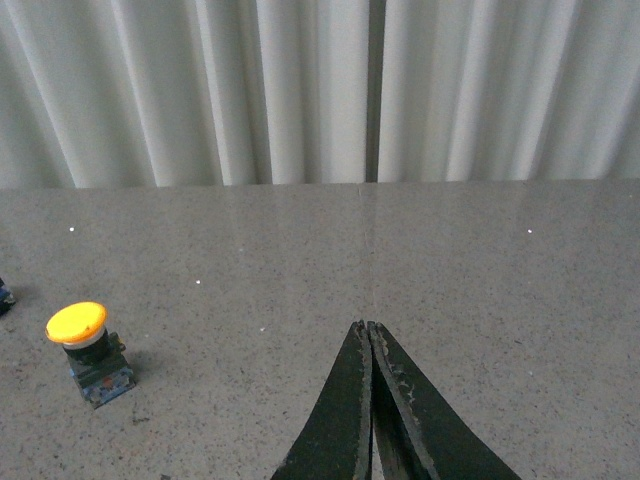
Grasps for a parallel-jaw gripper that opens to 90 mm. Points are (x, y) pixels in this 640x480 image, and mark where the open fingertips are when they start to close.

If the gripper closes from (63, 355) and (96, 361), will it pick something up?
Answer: No

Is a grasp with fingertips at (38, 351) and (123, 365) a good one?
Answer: Yes

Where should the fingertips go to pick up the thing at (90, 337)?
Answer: [[59, 390], [117, 314]]

